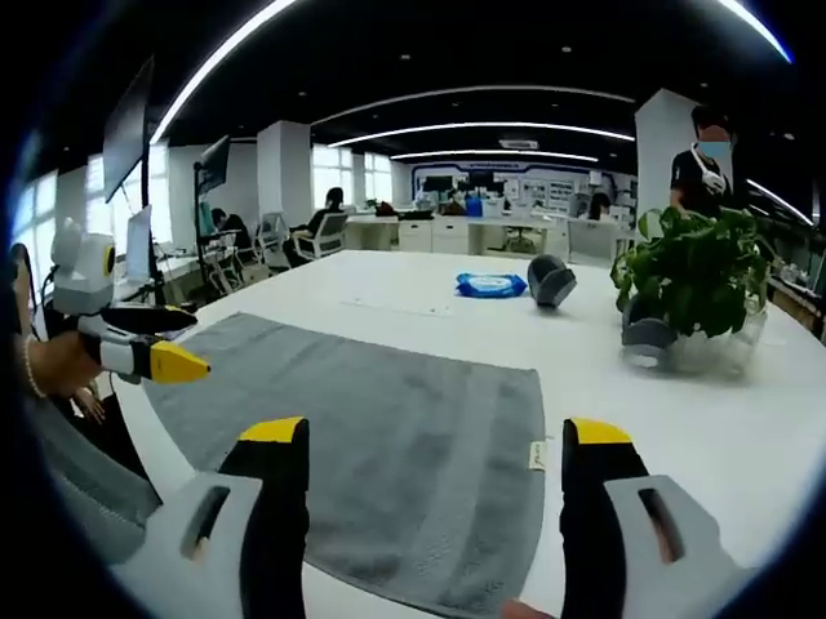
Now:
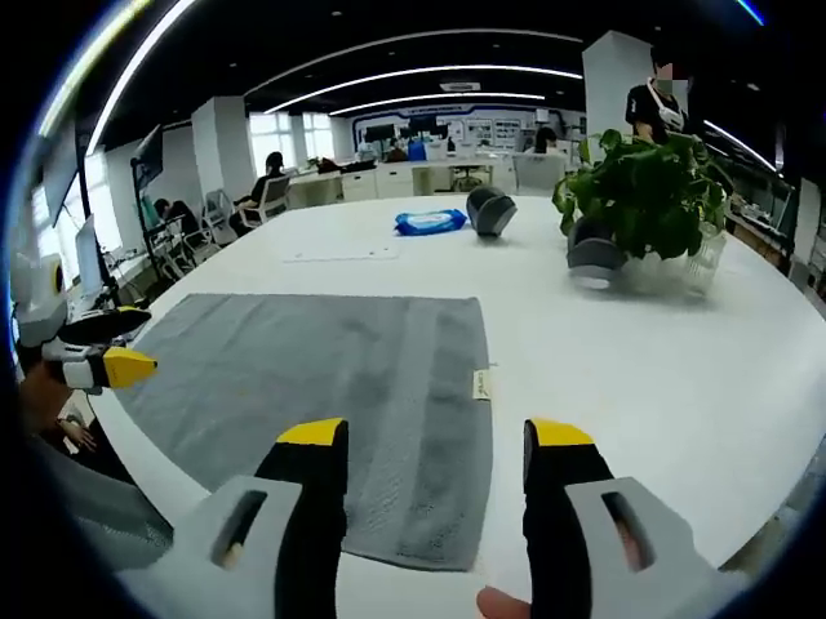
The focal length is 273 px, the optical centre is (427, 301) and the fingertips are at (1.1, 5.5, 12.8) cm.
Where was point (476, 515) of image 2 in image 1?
[520, 575]
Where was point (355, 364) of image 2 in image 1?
[414, 421]
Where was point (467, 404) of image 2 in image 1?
[523, 473]
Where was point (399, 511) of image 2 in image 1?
[447, 566]
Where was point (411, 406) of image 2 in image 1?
[467, 470]
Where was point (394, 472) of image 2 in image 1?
[446, 530]
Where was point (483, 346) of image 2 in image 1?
[540, 418]
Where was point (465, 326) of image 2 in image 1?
[524, 397]
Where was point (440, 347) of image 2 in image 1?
[500, 415]
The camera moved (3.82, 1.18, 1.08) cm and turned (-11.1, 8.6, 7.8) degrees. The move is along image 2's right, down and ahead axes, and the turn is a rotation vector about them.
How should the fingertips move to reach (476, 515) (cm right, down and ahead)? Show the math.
Same point in image 1: (520, 575)
Lens distortion: too large to triangulate
Depth by eye ≈ 15.3 cm
Right of the camera ≈ 3.6 cm
Down from the camera ≈ 15.8 cm
From the fingertips = (right, down, depth) - fingertips = (3.6, 15.8, 15.3) - (1.1, 5.5, 12.8) = (2.5, 10.3, 2.5) cm
Between the fingers? no
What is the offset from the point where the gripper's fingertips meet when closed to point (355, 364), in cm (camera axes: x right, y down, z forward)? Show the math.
Same point in image 1: (414, 421)
Lens distortion: too large to triangulate
Depth by eye ≈ 30.0 cm
Right of the camera ≈ -8.2 cm
Down from the camera ≈ 7.2 cm
From the fingertips = (right, down, depth) - fingertips = (-8.2, 7.2, 30.0) - (1.1, 5.5, 12.8) = (-9.3, 1.7, 17.2) cm
Between the fingers? no
